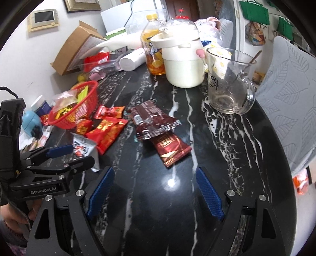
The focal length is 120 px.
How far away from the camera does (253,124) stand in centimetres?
17.3

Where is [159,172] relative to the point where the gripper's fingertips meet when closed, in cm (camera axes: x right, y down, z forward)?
(0.5, 1.6, 3.1)

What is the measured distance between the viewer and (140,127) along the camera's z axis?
17.1cm

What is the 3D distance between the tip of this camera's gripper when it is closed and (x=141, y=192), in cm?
4.9

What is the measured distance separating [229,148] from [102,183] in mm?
171

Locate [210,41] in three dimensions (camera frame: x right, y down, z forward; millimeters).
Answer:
(210, -354, 328)

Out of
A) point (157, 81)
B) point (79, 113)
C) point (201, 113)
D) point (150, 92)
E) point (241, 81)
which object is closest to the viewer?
point (241, 81)

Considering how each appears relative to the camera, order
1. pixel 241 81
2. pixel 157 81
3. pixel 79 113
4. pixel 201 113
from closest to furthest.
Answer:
pixel 241 81 → pixel 201 113 → pixel 79 113 → pixel 157 81

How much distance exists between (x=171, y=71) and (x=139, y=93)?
0.325 feet

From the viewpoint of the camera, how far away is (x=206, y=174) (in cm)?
9.9

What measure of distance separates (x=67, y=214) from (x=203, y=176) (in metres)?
0.118

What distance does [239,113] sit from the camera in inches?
6.12

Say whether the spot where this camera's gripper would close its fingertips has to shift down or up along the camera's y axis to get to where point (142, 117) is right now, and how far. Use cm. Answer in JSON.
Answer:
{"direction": "up", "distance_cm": 6.3}

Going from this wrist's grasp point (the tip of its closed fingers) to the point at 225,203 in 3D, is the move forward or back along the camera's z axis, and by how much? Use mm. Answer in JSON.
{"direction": "back", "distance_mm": 65}

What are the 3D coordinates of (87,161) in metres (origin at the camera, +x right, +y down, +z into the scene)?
(-0.095, 0.038, 0.147)

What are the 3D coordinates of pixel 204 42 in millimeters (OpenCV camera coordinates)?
(185, -350, 337)

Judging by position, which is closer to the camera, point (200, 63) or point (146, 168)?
point (146, 168)

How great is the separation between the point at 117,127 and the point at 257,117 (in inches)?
10.91

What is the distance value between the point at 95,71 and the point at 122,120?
1.243ft

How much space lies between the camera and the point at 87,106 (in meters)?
0.249

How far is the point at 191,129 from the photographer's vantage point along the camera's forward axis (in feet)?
0.641

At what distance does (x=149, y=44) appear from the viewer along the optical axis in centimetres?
25.9

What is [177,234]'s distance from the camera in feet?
0.343

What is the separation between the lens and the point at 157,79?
1.076 feet

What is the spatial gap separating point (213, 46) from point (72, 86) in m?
0.730

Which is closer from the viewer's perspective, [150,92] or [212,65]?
[212,65]

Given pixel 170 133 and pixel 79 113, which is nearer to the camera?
pixel 170 133
